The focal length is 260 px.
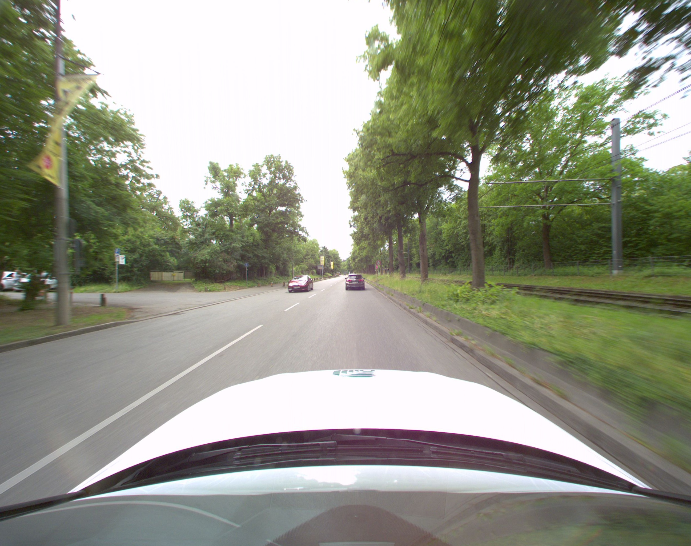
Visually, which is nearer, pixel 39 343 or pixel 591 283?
pixel 39 343

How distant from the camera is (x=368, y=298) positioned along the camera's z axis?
15.6m

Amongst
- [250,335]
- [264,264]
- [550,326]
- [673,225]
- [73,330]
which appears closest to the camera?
[550,326]

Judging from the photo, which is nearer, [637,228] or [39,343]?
[39,343]

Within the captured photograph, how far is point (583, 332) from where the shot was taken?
4.29 m

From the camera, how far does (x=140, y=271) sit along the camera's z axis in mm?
24698

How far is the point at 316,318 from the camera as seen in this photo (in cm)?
876

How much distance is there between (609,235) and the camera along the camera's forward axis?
19.3 metres

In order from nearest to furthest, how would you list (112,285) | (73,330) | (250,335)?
(250,335) → (73,330) → (112,285)

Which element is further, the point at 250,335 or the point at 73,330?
the point at 73,330

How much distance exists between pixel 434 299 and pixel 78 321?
1248 centimetres

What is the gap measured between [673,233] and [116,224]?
1196 inches

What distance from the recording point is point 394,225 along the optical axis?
1107 inches

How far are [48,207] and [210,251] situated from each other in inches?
619

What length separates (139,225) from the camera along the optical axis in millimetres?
13409

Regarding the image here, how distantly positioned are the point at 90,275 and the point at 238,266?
41.5 ft

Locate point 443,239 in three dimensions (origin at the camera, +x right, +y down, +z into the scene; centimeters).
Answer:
(1790, -620, 4989)

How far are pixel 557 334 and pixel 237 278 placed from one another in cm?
3130

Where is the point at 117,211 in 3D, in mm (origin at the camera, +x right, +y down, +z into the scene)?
(-11139, -2834, 12363)

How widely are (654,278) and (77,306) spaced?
104ft

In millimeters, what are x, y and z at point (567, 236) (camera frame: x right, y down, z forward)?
(20089, -3192, 23909)

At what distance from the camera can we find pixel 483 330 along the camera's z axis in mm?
5217

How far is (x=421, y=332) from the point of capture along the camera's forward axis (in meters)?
6.62
